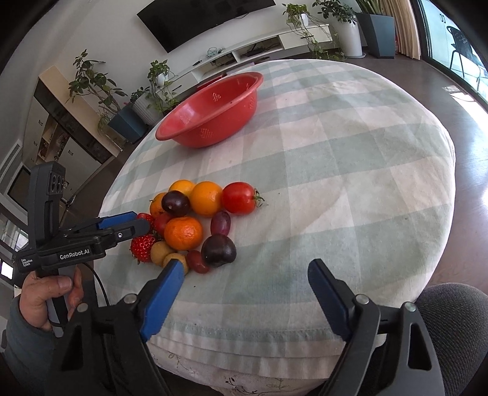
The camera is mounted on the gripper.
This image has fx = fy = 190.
width across the tomato at (241, 198) (inches) = 1.3
the dark plum at (219, 250) physical width (inches) = 1.2
depth at the tomato at (241, 198) (inches) = 6.5
